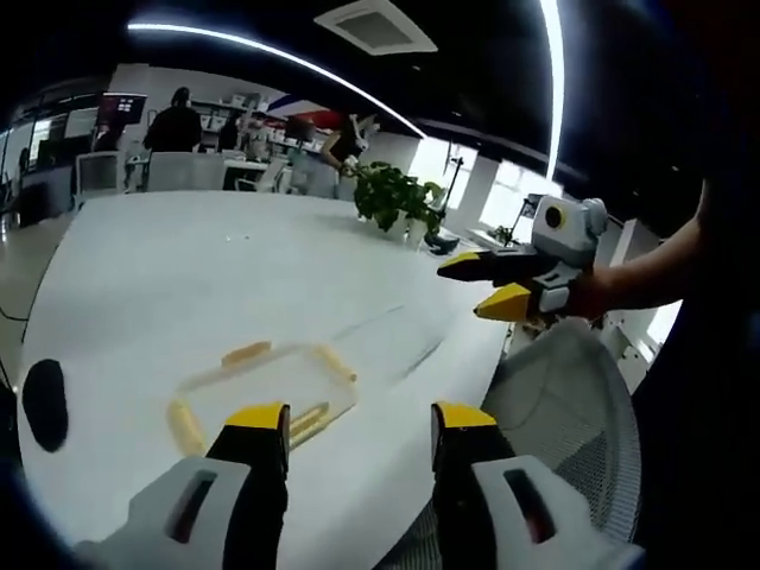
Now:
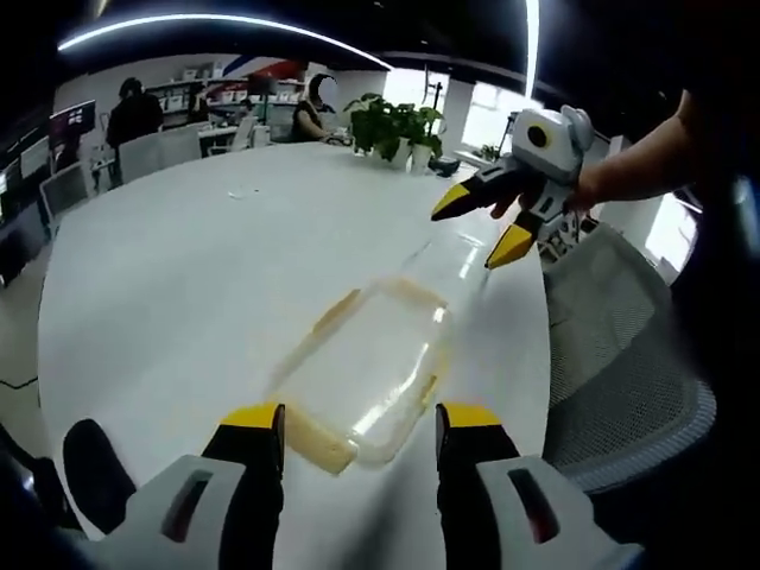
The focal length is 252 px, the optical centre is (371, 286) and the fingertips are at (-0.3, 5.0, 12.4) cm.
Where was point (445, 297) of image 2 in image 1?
[358, 372]
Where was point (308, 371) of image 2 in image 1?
[210, 391]
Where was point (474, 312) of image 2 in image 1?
[386, 389]
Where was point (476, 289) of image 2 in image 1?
[401, 371]
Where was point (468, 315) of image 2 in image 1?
[376, 391]
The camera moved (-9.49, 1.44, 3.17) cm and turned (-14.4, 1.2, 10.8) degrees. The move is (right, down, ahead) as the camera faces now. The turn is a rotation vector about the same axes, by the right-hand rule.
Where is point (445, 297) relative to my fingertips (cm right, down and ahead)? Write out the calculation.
Match in image 1: (358, 372)
Lens distortion: small
With the camera's turn undone = (358, 372) rotated by (14.4, -1.2, -10.8) degrees = (363, 307)
Disparity in x = 363 - 445 = -82 px
Pixels from centre = 363 - 371 = -8 px
Depth = (focal length · move right - pixels from centre · move ahead) / disparity = (252 · (-9.49) - (-8) · 3.17) / (-82) = (-2391.48 - (-25.36)) / (-82) = -2366.12 / (-82) = 28.9 cm
Right of the camera ≈ 8.7 cm
Down from the camera ≈ 1.2 cm
Offset = (right, down, depth) - fingertips = (8.7, 1.2, 28.9) - (-0.3, 5.0, 12.4) = (9.0, -3.8, 16.5) cm
Between the fingers? no
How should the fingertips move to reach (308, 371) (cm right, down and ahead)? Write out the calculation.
Match in image 1: (210, 391)
Lens distortion: too large to triangulate
Depth by eye ≈ 18.8 cm
Right of the camera ≈ -5.1 cm
Down from the camera ≈ 6.7 cm
Offset = (right, down, depth) - fingertips = (-5.1, 6.7, 18.8) - (-0.3, 5.0, 12.4) = (-4.8, 1.7, 6.4) cm
Between the fingers? no
